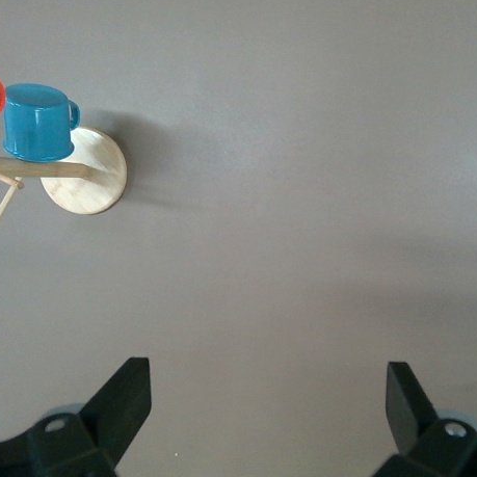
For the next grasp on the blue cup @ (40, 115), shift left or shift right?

Left.

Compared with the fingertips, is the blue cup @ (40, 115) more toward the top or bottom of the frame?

Top.

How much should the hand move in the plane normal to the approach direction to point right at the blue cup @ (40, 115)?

0.276 m to the left, 0.167 m up.

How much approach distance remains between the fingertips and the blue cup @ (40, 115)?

About 0.299 m.

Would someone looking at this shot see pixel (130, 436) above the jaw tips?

No.

